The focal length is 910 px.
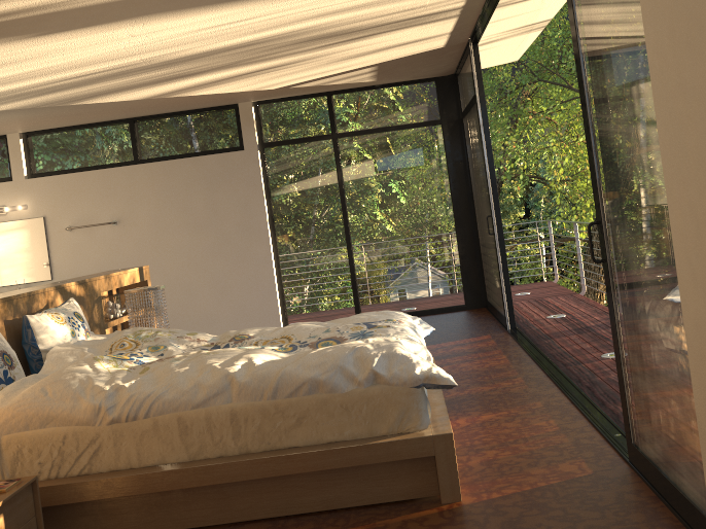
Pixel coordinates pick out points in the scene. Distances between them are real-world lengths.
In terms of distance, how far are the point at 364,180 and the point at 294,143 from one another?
0.84 metres

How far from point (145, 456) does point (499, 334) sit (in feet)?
14.5

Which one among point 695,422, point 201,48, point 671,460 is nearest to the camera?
point 695,422

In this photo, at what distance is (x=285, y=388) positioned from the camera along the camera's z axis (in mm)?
3685

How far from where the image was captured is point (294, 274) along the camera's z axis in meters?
9.69

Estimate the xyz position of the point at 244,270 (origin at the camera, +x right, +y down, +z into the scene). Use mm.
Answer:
(-1134, 54, 9605)

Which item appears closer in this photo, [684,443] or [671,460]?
[684,443]

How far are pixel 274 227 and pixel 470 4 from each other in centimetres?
418

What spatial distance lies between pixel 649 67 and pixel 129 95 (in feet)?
13.4

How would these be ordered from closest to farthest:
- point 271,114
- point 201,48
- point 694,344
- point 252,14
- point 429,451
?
point 694,344, point 429,451, point 252,14, point 201,48, point 271,114

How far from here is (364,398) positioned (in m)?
3.65

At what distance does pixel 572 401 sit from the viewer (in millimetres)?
4859

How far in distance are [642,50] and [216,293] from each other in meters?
7.37

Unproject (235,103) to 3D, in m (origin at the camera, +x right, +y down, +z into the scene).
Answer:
(-1.23, -1.68, 9.45)

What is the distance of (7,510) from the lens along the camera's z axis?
10.8 ft

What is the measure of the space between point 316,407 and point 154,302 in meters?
2.71

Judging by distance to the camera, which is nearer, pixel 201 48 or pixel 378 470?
pixel 378 470

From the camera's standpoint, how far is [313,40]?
5795mm

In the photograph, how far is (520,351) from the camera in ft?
21.9

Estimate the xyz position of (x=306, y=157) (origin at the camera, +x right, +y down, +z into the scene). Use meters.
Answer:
(-0.49, -1.13, 9.62)

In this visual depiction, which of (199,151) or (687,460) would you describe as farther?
(199,151)

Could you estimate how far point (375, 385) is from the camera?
12.0ft

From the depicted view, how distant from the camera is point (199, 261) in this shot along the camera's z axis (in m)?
9.62
